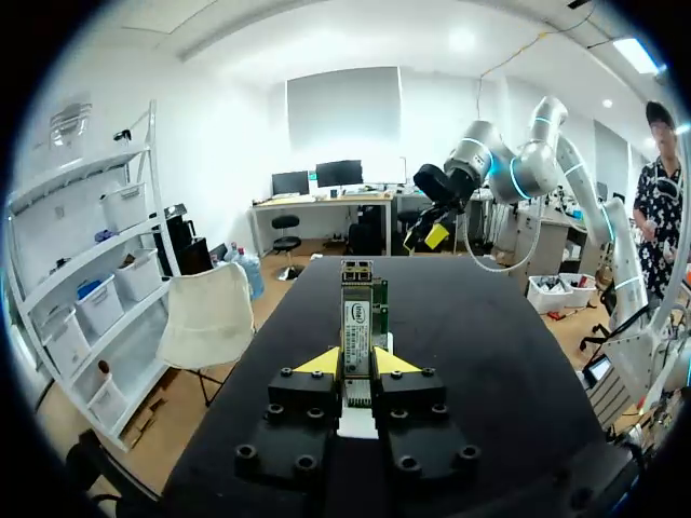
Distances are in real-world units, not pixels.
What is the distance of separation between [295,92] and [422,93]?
5.887ft

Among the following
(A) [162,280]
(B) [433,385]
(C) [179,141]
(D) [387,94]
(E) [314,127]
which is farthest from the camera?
(E) [314,127]

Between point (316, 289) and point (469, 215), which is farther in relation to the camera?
point (469, 215)

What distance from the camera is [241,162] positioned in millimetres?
2384

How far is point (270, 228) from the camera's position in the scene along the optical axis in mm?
3079

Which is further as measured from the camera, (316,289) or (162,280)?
(162,280)

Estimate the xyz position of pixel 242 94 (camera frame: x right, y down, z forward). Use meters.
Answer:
(-1.475, -2.204, 2.056)

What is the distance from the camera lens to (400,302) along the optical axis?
562 millimetres

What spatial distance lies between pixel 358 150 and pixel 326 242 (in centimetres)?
138.8

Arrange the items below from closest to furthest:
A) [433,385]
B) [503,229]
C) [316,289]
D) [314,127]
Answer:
[433,385]
[316,289]
[503,229]
[314,127]

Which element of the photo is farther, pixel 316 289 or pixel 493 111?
pixel 493 111

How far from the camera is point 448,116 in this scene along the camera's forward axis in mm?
2338

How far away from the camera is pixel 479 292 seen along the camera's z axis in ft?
1.846

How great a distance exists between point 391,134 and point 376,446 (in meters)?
3.097

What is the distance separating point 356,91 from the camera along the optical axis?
2408mm

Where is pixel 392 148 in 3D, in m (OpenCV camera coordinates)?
(0.478, -1.521, 2.689)

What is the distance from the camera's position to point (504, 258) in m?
2.345

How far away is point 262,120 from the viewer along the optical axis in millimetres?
2614

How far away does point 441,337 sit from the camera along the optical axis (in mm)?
433

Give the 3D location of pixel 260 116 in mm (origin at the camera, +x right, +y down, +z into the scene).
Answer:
(-1364, -2121, 2539)

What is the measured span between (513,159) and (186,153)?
96.28 inches

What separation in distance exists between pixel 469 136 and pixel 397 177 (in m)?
2.498

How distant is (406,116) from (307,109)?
138.4 cm
